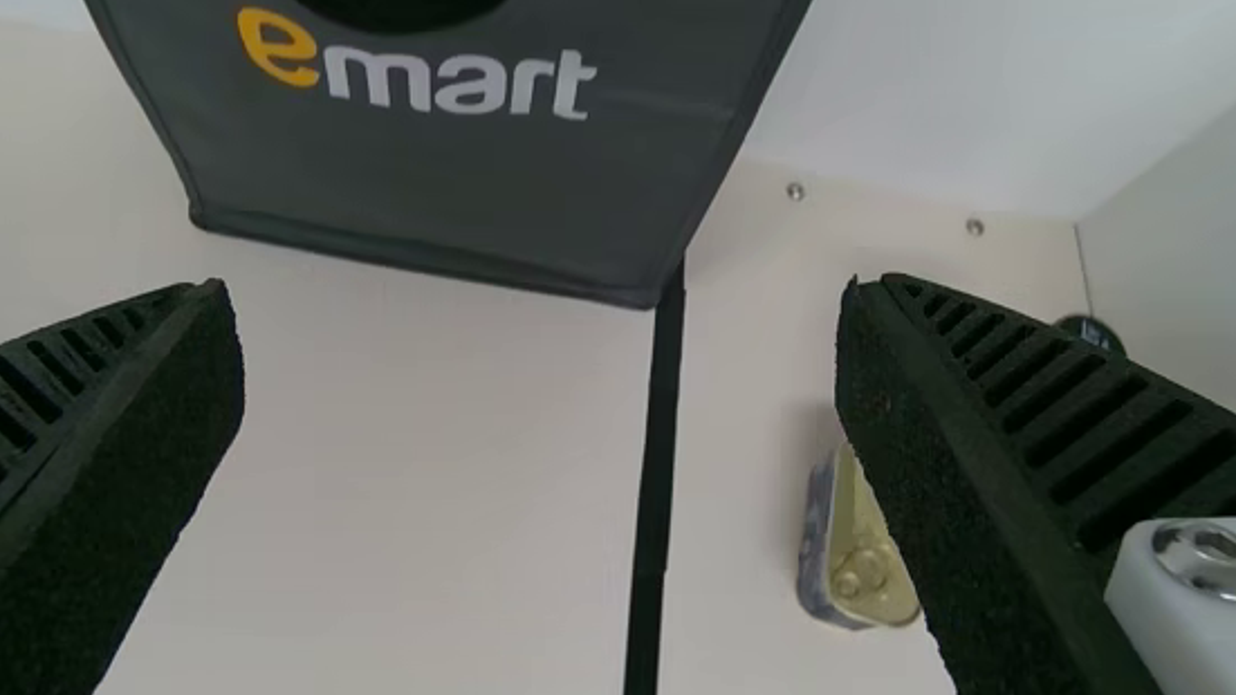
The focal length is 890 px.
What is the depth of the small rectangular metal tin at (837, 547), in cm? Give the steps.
Real size ≈ 8.6 cm
Opposite edges: (810, 483), (871, 625)
Apparent size = √((871 - 810)² + (625 - 483)²) = 155 px
Distance from the camera = focal length × real size / apparent size = 890 × 8.6 / 155 = 49.4 cm
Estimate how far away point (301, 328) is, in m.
0.521
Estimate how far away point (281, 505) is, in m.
0.472
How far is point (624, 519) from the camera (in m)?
0.502
